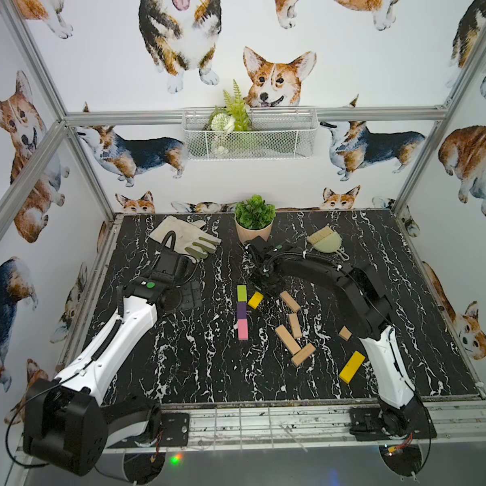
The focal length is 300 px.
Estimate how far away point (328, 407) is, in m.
0.790
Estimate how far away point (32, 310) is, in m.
0.794
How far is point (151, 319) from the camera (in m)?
0.552
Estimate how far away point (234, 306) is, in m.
0.971
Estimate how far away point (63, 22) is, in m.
0.764
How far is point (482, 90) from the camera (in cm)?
84.5
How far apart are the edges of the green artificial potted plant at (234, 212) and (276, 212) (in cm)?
14.3
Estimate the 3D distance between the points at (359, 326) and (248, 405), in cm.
41.7
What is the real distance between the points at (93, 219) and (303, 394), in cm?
100.3
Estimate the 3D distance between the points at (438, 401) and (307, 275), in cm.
53.9
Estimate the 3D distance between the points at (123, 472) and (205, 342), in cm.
34.8
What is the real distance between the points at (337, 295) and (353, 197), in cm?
77.5
